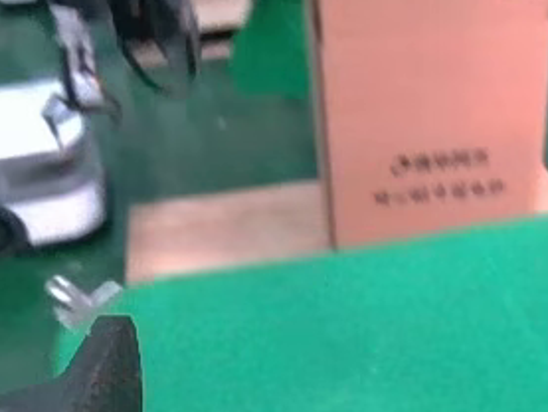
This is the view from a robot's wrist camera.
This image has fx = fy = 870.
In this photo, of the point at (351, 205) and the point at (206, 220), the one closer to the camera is the point at (351, 205).
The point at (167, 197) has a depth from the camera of 8 ft.
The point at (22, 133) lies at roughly 7 ft from the camera.
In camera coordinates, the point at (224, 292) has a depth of 3 ft.
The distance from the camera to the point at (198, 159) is 8 ft.
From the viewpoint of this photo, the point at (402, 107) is 5 ft away.
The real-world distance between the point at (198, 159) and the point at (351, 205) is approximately 3 ft.
